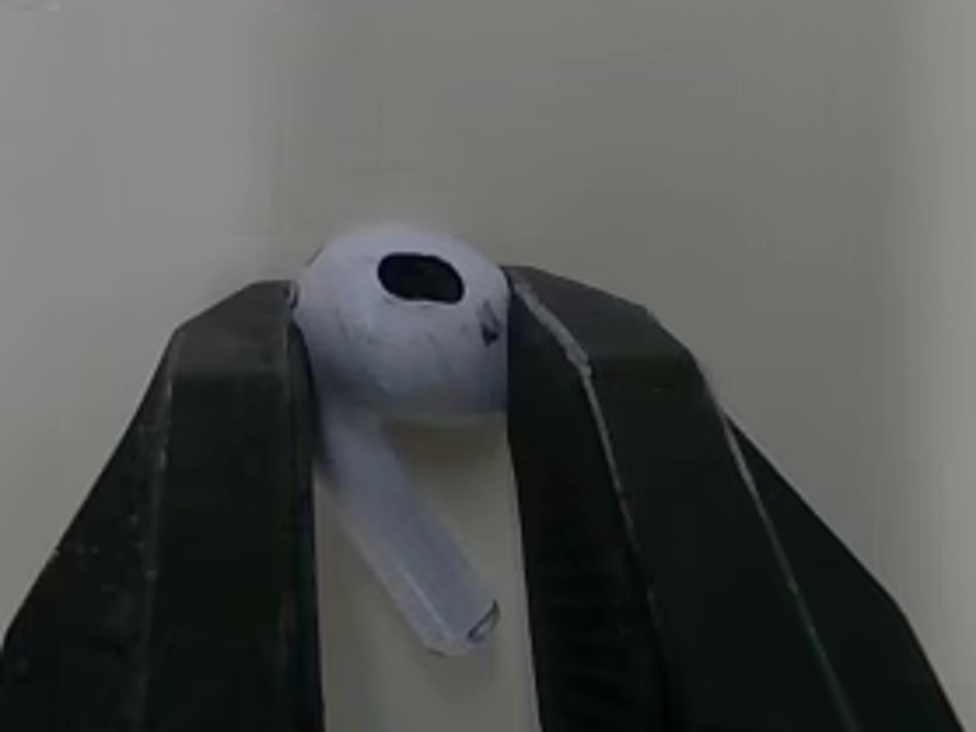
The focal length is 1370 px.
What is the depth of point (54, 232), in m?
0.10
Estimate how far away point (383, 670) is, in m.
0.10
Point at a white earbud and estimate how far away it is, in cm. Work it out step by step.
Position in the image: (397, 330)
Edges: (391, 595), (402, 224)
Span in the image = √((402 − 391)² + (595 − 224)²) = 371 px
Real span ≈ 2.6 cm
Distance from the camera = focal length × real span / span in the image = 1370 × 2.6 / 371 = 9.6 cm
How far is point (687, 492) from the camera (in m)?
0.07
